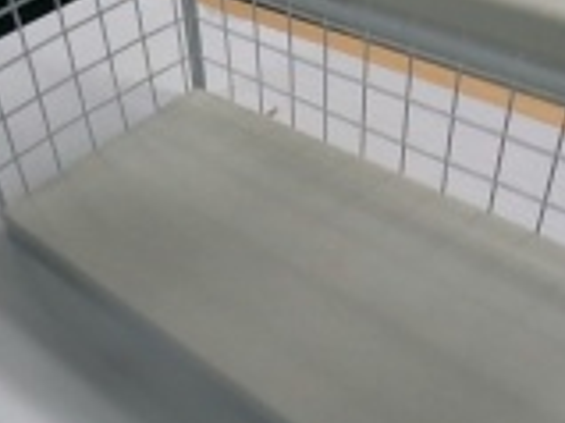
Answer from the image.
Query: What distance is the surface at (140, 72) from the camera at? Measure in cm.
Result: Close to 53.7 cm.
Query: i need the depth for the surface at (115, 12)
Measure in cm.
Result: It's 61.0 cm away.
Query: Give an estimate of the distance between the surface at (296, 207) and the surface at (456, 279). Measure in cm.
Result: I'd say 8.9 cm.
